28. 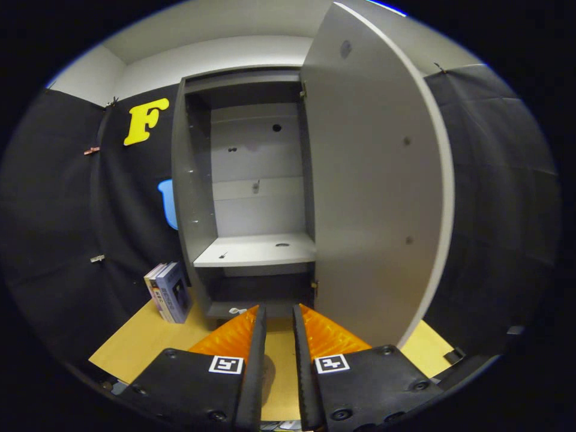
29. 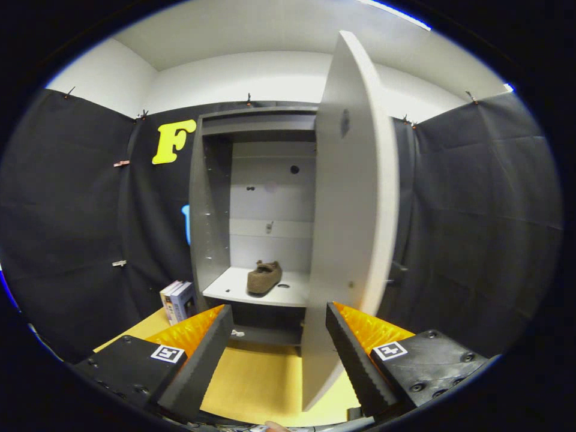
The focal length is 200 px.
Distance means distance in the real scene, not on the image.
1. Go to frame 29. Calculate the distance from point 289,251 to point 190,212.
Estimated: 43.5 centimeters.
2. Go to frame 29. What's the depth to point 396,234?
It's about 103.2 centimeters away.
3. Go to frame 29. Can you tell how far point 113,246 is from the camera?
It's roughly 80.8 centimeters from the lens.
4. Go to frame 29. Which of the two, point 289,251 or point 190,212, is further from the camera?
Point 289,251 is further away.
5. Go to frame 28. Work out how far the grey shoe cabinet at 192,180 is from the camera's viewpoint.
50.0 centimeters or so.
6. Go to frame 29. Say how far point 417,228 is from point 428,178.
Roughly 34.7 centimeters.
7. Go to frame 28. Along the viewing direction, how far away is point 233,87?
44.4 centimeters, roughly.
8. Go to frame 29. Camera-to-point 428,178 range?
Estimated at 90.2 centimeters.
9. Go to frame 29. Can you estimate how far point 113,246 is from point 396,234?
They're about 168.6 centimeters apart.
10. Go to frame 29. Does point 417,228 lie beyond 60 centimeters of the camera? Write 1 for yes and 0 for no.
1
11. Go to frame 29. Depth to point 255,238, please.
Roughly 78.9 centimeters.
